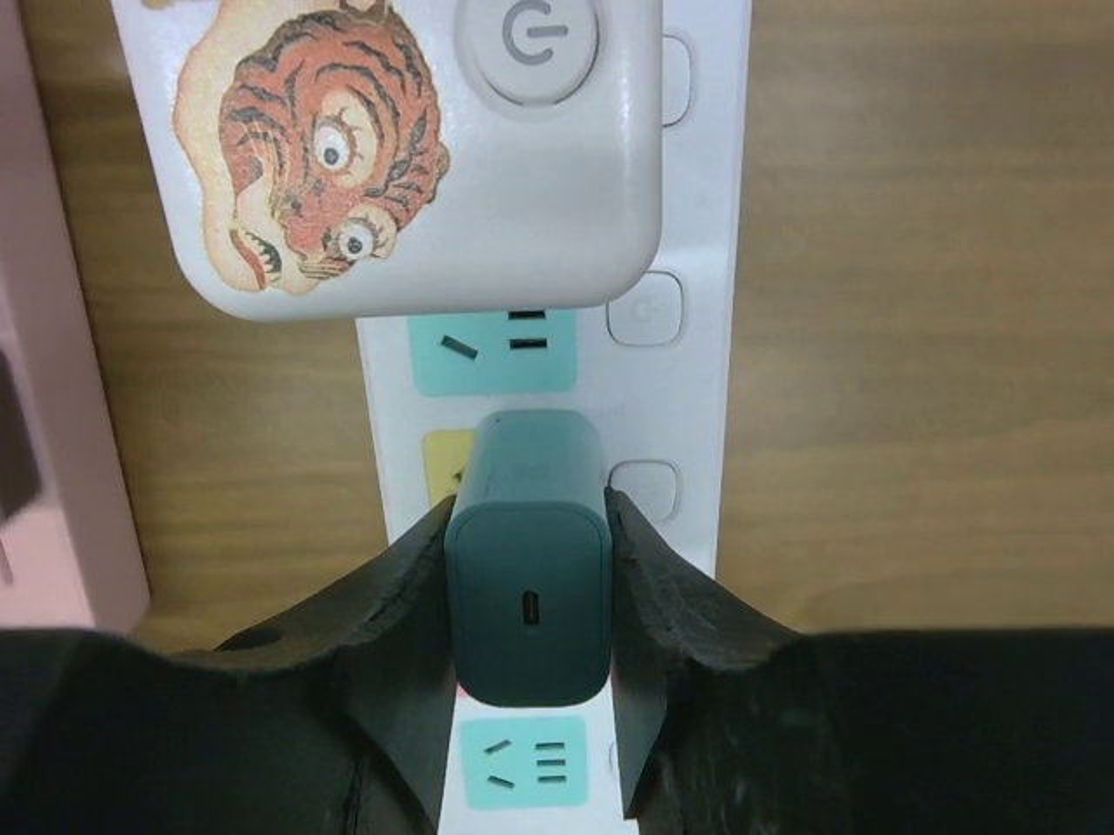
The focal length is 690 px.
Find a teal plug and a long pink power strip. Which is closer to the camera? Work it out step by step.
Teal plug: at (528, 540), depth ≈ 10.8 cm
Long pink power strip: at (72, 566), depth ≈ 16.6 cm
Depths: 10.8 < 16.6
Answer: teal plug
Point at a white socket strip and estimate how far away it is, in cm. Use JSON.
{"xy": [651, 348], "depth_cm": 14.7}
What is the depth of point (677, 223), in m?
0.139
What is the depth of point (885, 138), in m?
0.151
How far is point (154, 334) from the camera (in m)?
0.167
